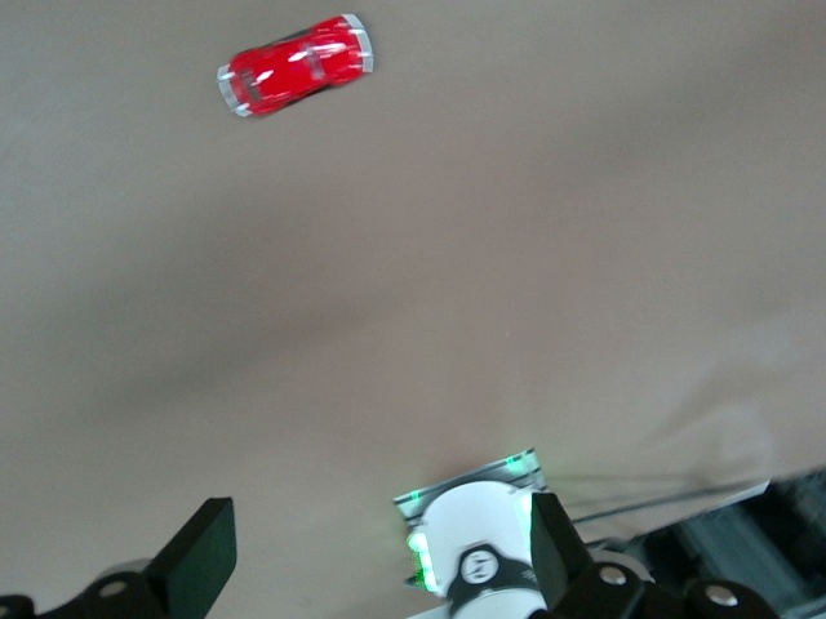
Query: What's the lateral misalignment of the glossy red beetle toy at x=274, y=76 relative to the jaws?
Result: left: 0.100m
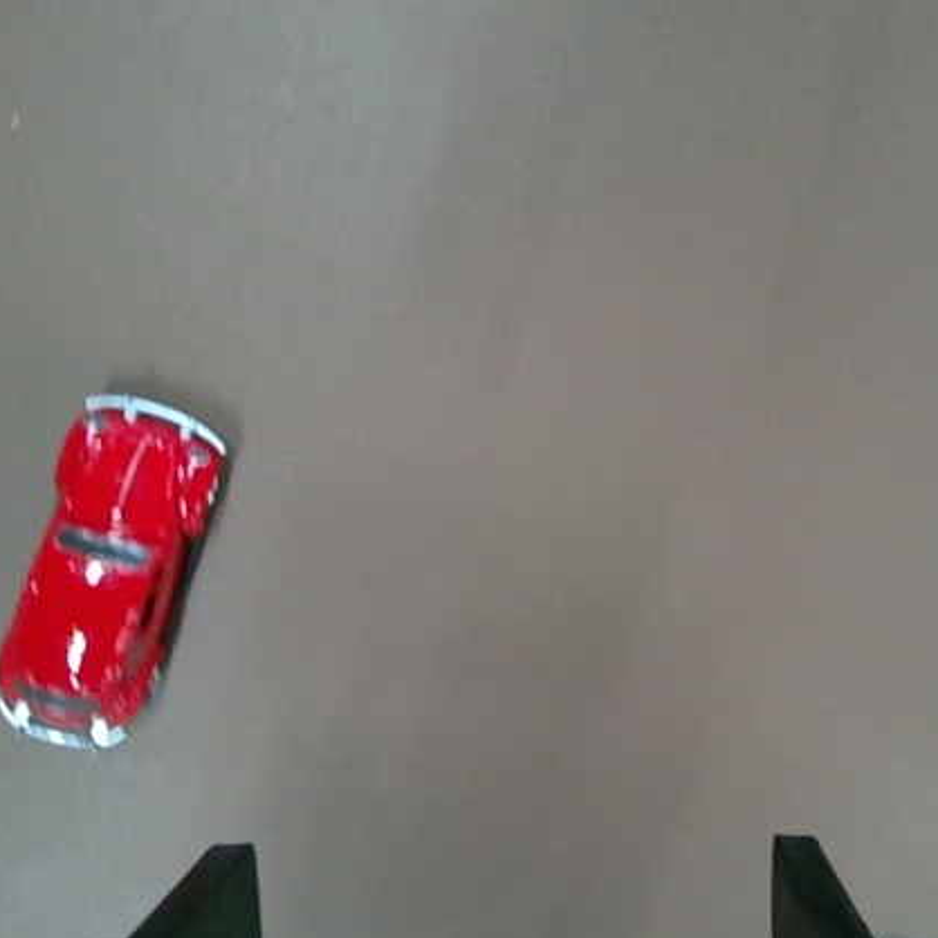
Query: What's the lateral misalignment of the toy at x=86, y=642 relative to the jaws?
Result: left: 0.143m
